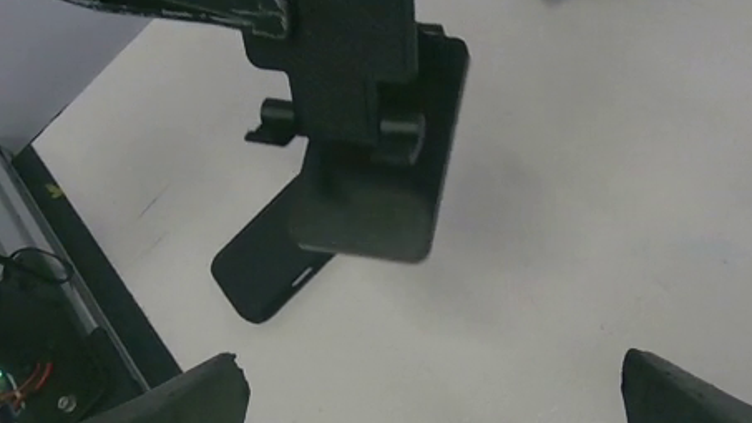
If you pull the dark phone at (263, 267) toward the centre of the photo, on which side of it are you, right or left? Return JSON.

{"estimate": "right"}

Would the NumPy slice img[:, img.shape[1] // 2:] include the dark phone? Return JSON.

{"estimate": "no"}

